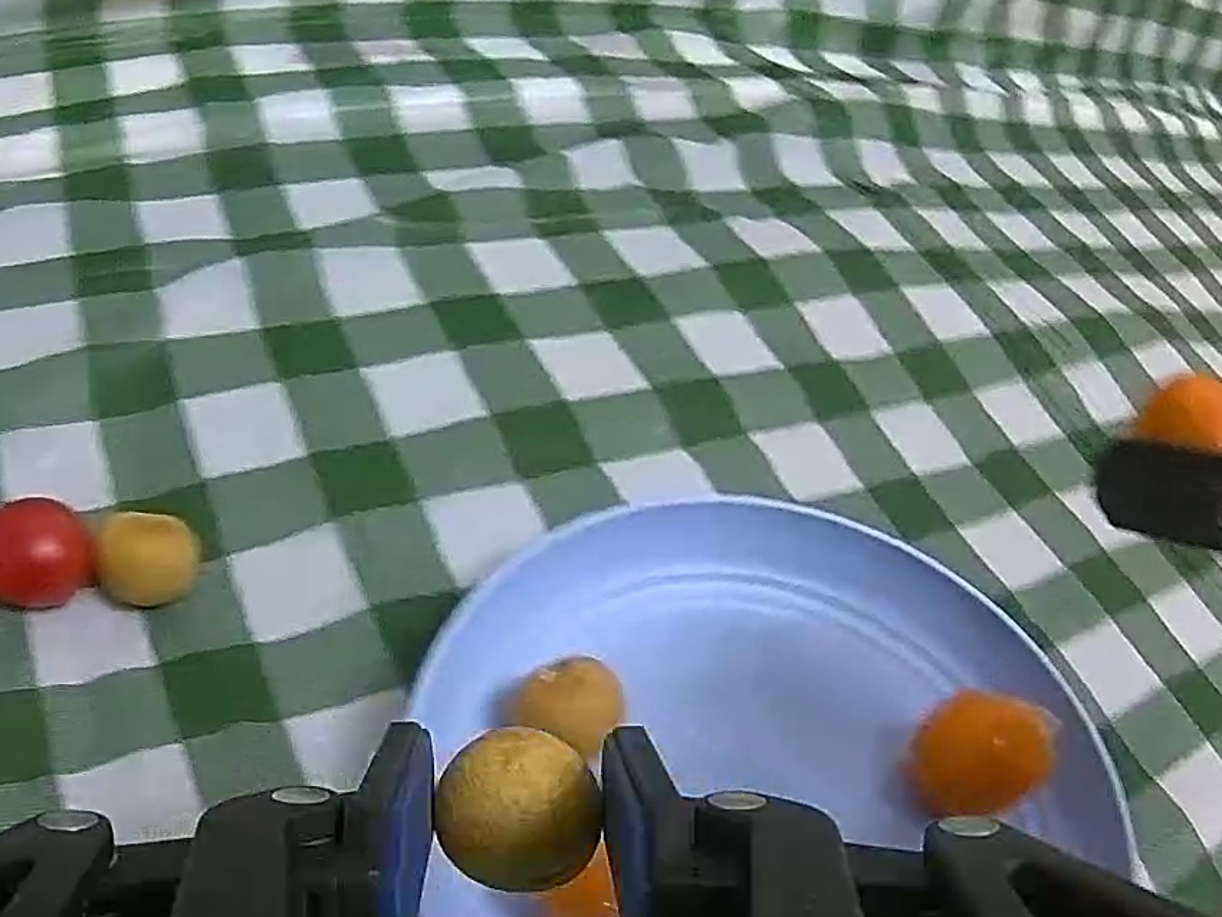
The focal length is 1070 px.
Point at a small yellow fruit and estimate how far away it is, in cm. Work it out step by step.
Pixel: (148, 554)
Opposite edges: (148, 512), (148, 607)
Size in pixels = 607 − 512 = 95 px
Real size ≈ 2.6 cm
Depth = focal length × real size / size in pixels = 1070 × 2.6 / 95 = 29.3 cm
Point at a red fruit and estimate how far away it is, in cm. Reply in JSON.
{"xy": [29, 554], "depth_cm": 26.2}
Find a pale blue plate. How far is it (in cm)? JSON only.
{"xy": [779, 646], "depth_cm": 30.2}
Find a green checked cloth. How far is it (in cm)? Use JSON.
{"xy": [373, 55], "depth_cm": 48.6}
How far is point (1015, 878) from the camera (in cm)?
8.4
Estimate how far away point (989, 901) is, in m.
0.08
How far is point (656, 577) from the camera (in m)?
0.30
